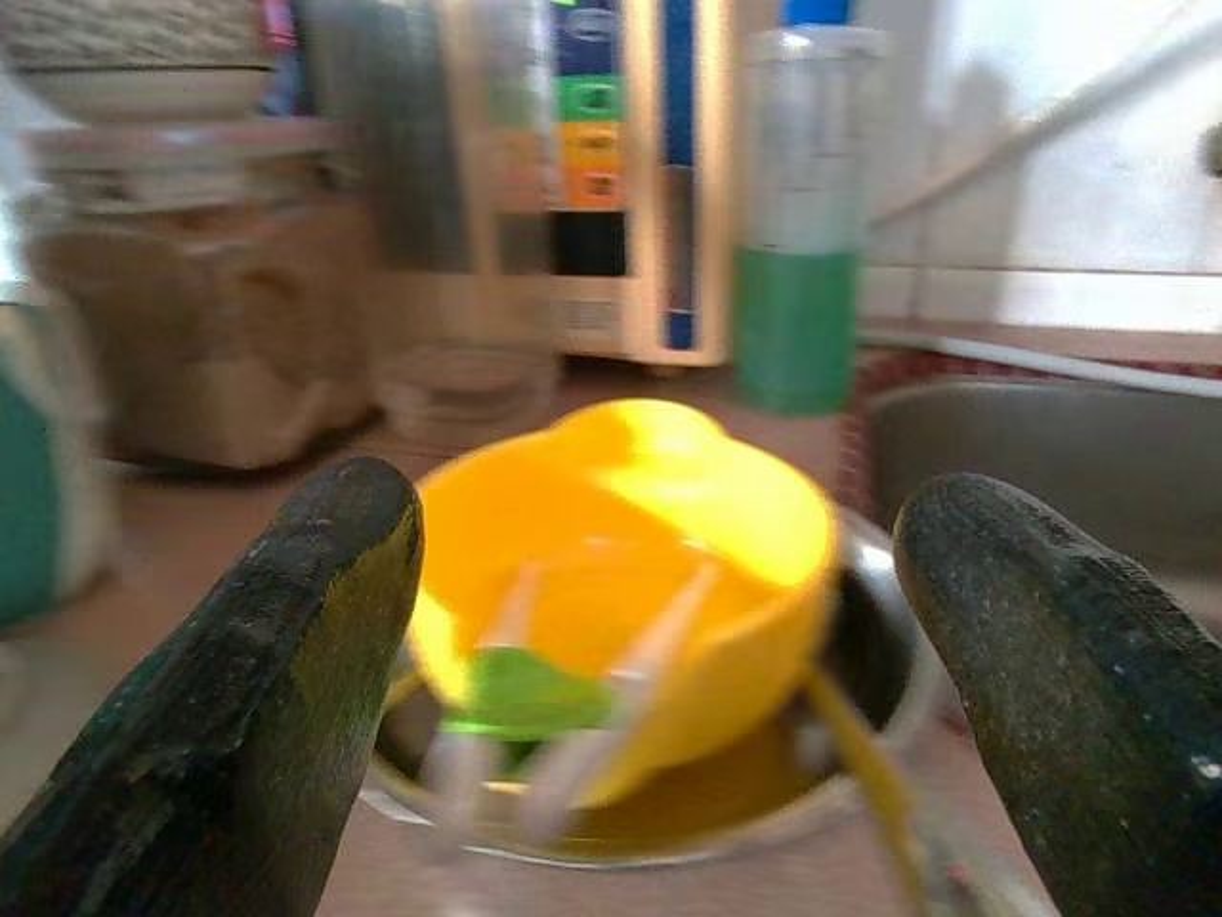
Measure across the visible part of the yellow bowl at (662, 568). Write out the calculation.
Actual size ≈ 10.6 cm
Edge pixels: (428, 681), (820, 492)
Size in pixels = √((820 - 428)² + (681 - 492)²) = 435 px
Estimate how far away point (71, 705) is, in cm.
21.5
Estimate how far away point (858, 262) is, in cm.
36.0
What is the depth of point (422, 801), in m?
0.159
